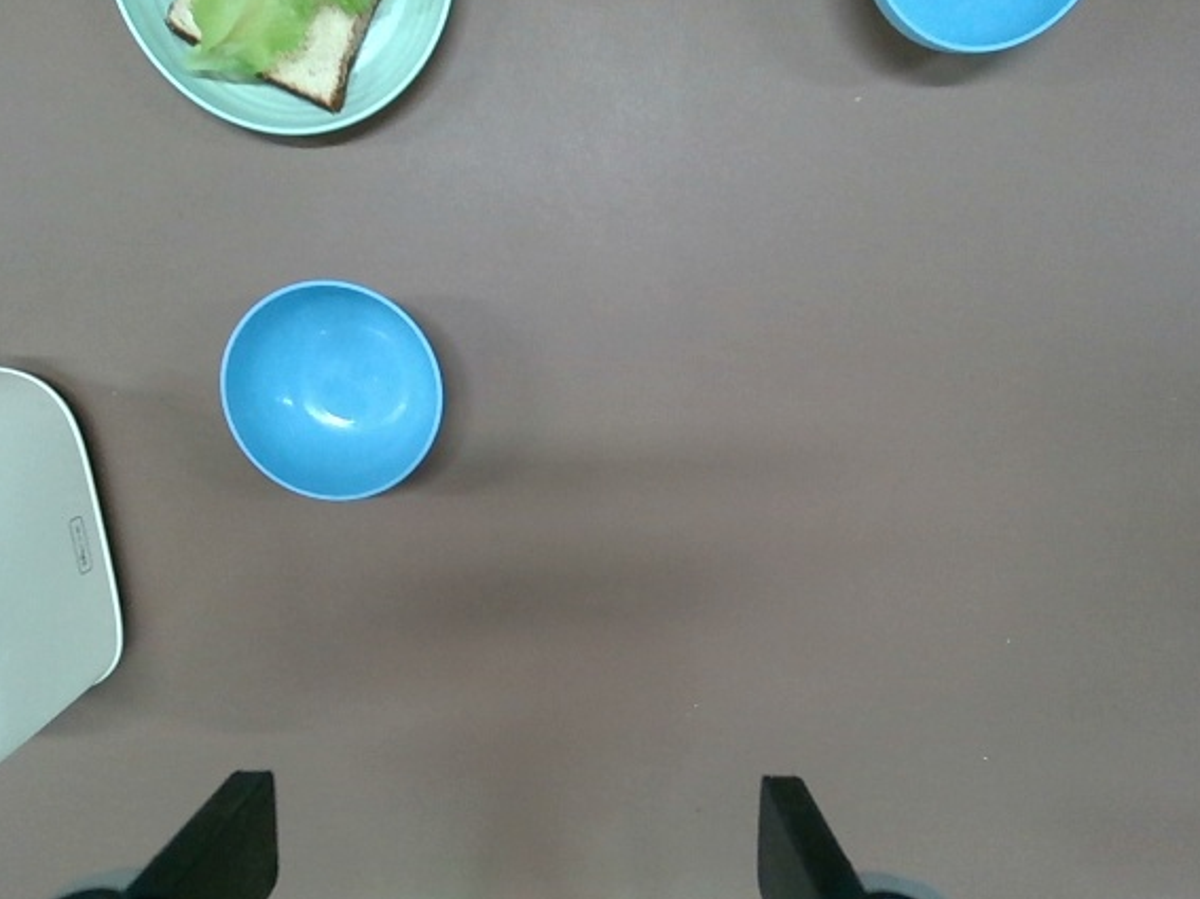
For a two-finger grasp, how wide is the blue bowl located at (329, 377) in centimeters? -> 13.3
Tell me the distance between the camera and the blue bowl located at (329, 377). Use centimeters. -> 53.4
